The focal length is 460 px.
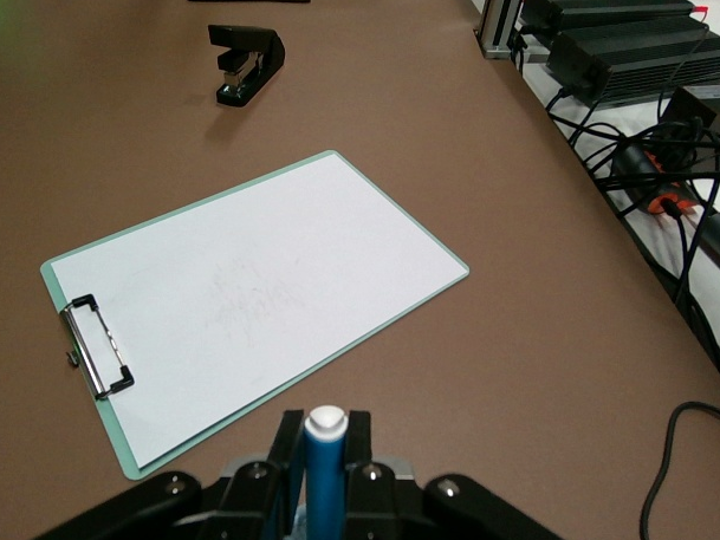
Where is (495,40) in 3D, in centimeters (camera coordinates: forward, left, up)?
(71.5, -21.3, 35.9)

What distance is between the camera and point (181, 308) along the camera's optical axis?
36.8 cm

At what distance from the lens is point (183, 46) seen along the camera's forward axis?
0.67m

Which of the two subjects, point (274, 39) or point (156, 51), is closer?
point (274, 39)

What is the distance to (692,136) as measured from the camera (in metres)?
0.47

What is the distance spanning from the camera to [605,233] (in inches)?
18.02

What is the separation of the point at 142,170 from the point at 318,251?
0.725 feet

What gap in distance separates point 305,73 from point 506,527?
0.64m

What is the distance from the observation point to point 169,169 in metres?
0.49

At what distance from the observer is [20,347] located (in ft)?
1.11

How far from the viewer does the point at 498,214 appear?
1.537ft

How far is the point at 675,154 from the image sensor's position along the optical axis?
0.48 m

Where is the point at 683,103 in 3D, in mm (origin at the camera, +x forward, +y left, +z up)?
(515, -366, 188)

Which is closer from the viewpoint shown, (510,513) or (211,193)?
(510,513)

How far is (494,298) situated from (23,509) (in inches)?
14.29

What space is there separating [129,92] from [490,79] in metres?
0.49

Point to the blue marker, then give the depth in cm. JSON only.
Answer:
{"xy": [325, 485], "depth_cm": 15.3}

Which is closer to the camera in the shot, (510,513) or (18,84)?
(510,513)
